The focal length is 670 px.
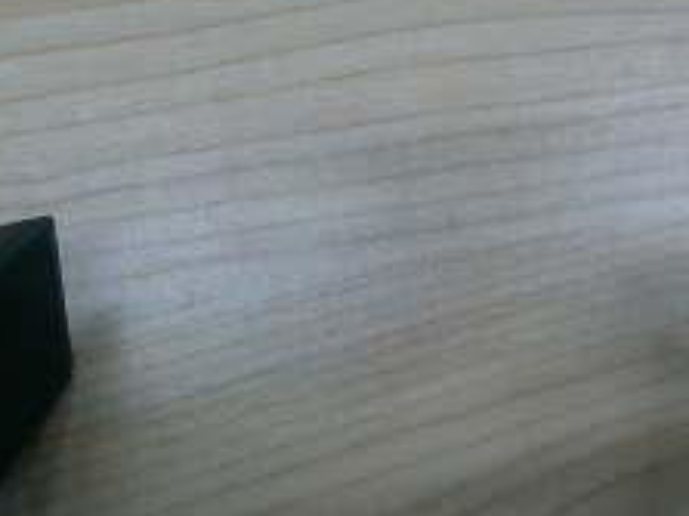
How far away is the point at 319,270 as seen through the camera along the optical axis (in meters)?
0.104

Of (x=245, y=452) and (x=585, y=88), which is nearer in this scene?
(x=245, y=452)

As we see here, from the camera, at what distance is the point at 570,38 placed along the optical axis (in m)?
0.120

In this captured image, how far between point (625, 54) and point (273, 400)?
8.6cm

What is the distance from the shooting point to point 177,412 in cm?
9.5

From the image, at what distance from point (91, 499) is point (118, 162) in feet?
0.172

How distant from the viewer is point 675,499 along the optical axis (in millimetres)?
92

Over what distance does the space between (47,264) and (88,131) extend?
1.62 inches

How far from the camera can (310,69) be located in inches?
4.62

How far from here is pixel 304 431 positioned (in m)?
0.095

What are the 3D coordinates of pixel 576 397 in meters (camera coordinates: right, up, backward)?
(0.033, -0.020, -0.097)

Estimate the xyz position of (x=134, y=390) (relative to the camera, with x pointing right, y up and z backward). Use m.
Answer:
(-0.030, -0.019, -0.097)

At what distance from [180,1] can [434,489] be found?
95 millimetres

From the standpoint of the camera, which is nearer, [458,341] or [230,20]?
[458,341]

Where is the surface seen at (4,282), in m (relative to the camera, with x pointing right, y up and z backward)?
(-0.036, -0.003, -0.071)

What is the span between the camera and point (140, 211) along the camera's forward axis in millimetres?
107

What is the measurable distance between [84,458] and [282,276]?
3.8cm

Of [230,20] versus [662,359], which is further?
[230,20]

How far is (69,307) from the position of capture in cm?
10.0

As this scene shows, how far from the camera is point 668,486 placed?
0.304 feet

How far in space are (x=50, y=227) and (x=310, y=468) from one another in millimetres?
46
